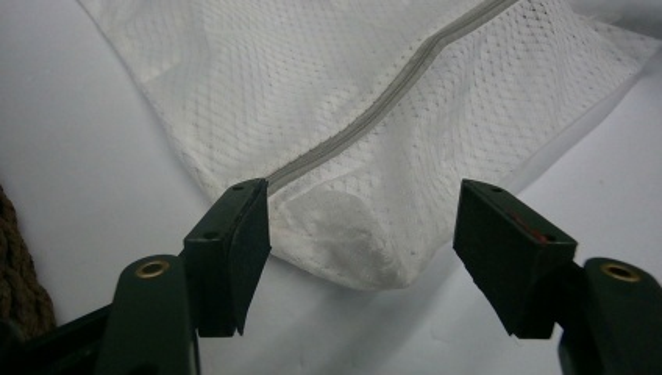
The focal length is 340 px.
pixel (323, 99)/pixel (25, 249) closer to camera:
pixel (25, 249)
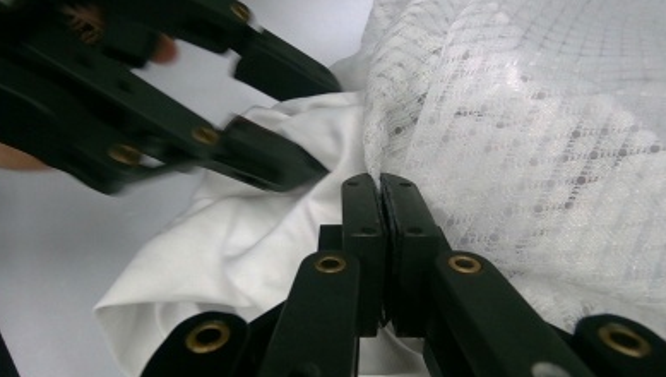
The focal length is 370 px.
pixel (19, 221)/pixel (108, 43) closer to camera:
pixel (108, 43)
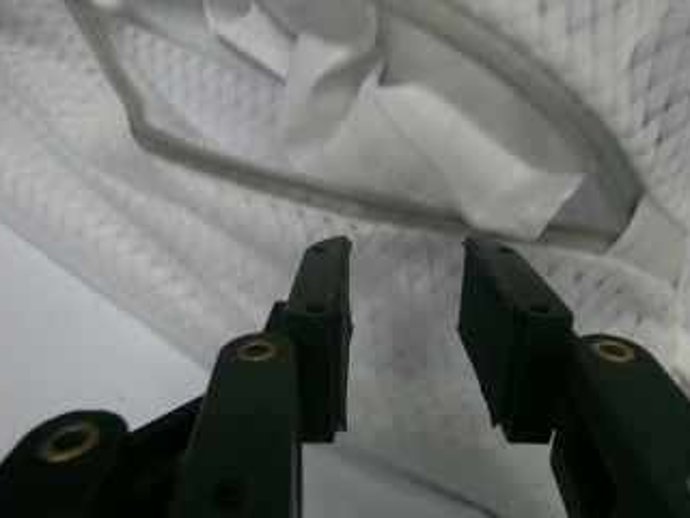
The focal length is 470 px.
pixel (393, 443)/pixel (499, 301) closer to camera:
pixel (499, 301)
